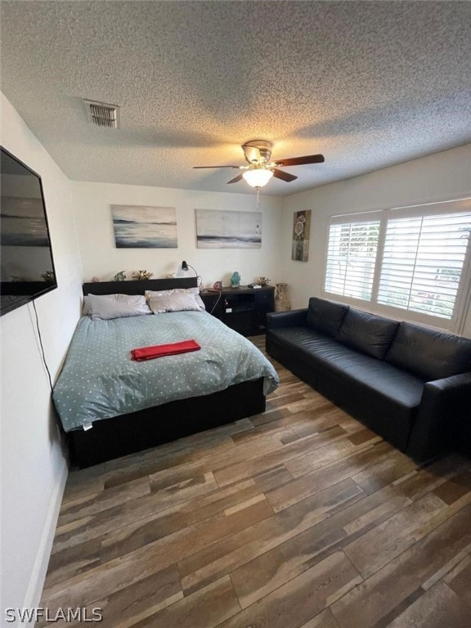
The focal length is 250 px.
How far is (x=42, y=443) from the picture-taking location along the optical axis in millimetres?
1426

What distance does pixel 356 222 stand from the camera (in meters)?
3.20

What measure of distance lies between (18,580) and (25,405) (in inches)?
27.2

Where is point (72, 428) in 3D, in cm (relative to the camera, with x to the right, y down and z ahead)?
(-107, 75, 166)

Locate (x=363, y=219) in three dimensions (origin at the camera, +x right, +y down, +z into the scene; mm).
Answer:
(1572, -1160, 3102)

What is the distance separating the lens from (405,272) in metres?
2.69

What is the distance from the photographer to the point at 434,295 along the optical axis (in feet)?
8.12

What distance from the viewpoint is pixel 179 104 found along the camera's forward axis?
1.54m

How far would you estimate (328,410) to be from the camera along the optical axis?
2.50 meters

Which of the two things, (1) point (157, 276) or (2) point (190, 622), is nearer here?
(2) point (190, 622)

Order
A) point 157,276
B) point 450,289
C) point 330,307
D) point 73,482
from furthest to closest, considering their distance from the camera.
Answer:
point 157,276
point 330,307
point 450,289
point 73,482

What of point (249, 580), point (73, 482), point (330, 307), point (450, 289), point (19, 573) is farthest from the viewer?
point (330, 307)

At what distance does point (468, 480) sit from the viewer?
1.75m

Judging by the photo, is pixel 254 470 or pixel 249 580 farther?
pixel 254 470

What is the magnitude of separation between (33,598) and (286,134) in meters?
3.06

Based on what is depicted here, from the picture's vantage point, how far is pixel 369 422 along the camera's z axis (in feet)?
7.26

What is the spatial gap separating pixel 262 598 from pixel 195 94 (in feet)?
8.58

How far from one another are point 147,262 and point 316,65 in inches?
128

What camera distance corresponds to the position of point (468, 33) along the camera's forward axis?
40.8 inches

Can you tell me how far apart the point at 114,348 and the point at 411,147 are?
3169mm

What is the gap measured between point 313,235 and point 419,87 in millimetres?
2569

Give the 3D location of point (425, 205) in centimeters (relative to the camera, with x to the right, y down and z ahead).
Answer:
(186, -106, 247)

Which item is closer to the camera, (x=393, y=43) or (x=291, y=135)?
(x=393, y=43)
